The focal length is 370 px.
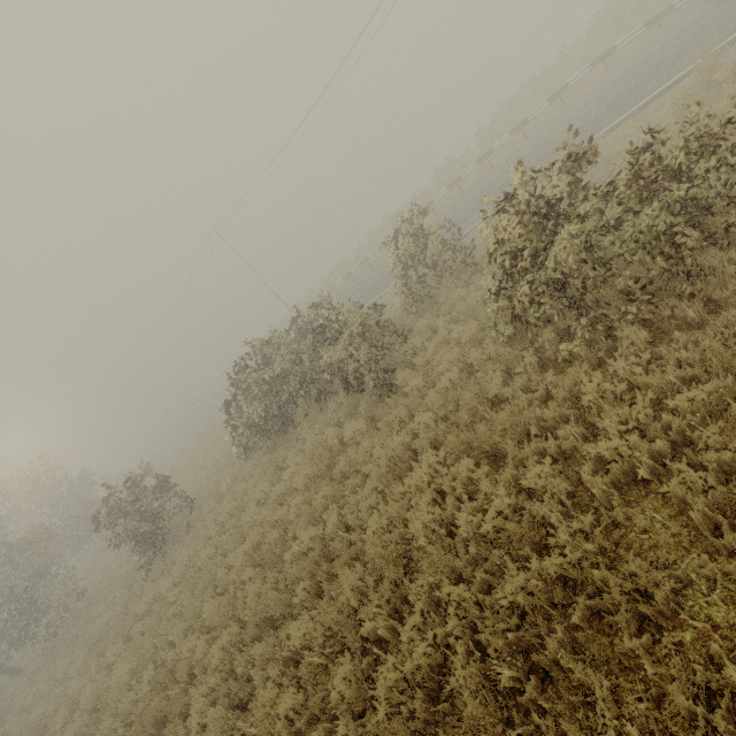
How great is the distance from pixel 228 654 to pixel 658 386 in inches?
356

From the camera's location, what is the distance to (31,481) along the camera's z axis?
82.0ft

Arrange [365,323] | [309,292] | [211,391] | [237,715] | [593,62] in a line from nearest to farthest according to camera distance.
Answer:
[237,715] → [365,323] → [593,62] → [309,292] → [211,391]

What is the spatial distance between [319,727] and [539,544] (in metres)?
3.73

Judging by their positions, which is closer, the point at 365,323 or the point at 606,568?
the point at 606,568

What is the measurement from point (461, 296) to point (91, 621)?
64.9ft

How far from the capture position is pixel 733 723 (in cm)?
273

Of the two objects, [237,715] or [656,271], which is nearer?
[656,271]

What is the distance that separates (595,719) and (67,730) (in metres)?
14.0

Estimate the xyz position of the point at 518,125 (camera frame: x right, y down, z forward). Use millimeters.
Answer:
(7615, -12283, 18672)

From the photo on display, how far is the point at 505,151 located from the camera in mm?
21625

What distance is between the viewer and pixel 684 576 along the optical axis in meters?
3.45

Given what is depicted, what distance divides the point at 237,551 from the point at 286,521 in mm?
1415

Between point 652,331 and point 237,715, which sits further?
point 237,715

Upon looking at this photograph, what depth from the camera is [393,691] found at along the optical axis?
14.2ft

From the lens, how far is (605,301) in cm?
666

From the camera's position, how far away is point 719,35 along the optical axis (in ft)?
33.9

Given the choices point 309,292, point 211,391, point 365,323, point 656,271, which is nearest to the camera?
point 656,271

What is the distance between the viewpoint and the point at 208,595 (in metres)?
9.82

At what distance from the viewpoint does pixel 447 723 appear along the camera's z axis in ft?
13.4

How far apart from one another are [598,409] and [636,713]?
320 centimetres
